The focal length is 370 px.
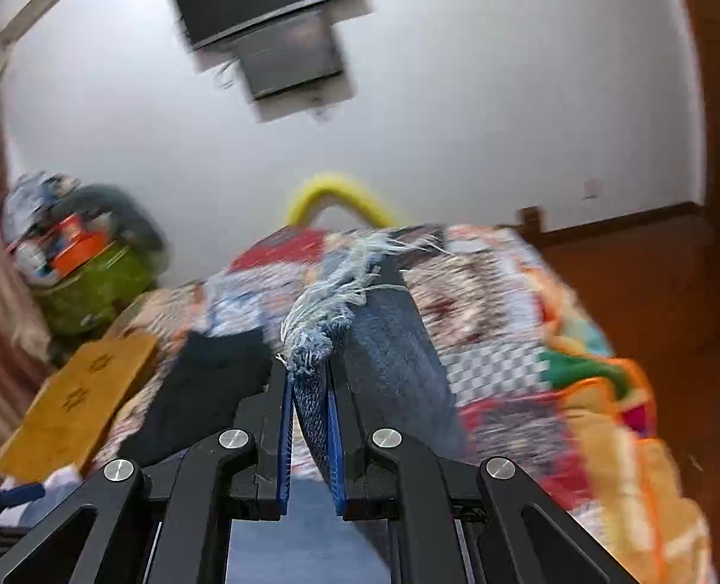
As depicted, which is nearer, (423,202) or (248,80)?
(248,80)

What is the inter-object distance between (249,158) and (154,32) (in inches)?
30.38

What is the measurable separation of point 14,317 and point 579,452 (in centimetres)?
211.7

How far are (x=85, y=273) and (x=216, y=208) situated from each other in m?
0.693

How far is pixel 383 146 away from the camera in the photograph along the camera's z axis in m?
1.453

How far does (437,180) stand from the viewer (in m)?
1.527

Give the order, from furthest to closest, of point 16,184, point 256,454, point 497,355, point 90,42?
point 16,184, point 90,42, point 497,355, point 256,454

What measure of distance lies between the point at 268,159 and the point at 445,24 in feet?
3.173

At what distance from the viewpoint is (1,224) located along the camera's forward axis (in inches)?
48.10

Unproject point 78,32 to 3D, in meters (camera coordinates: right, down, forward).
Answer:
(-1.329, -1.300, 1.057)

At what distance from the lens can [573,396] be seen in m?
0.388

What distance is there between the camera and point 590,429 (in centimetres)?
34.5

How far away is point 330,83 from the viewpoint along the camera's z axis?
1.309 metres

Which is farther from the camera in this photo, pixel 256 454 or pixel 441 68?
pixel 441 68

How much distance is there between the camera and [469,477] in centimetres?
7.2

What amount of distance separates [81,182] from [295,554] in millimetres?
2049

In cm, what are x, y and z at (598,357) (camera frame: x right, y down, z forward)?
(33.4, 9.1, 42.8)

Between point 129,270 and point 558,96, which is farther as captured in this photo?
point 129,270

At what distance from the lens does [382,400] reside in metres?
0.122

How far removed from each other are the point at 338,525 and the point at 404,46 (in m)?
1.524

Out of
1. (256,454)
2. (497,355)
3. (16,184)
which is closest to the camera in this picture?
(256,454)

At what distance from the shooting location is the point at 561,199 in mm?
1552

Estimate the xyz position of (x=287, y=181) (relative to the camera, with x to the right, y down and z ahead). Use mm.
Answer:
(-312, -486, 1538)
